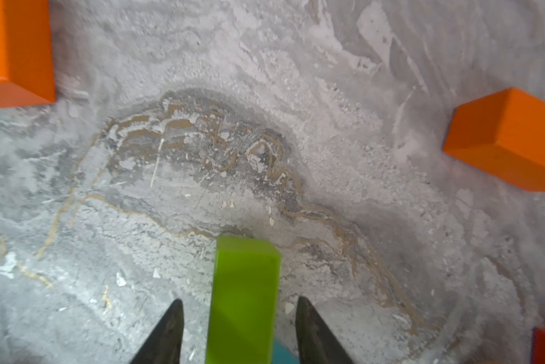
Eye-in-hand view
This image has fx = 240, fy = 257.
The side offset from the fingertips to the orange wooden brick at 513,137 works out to 13.5 cm to the right.
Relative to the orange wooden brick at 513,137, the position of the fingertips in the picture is lower.
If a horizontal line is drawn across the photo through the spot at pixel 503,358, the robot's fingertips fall above it.
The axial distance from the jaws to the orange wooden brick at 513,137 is 5.2 cm.
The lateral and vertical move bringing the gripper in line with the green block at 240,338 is 0.1 cm to the left and 1.7 cm down.
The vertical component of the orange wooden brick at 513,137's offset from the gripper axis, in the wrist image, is 5.2 cm up.
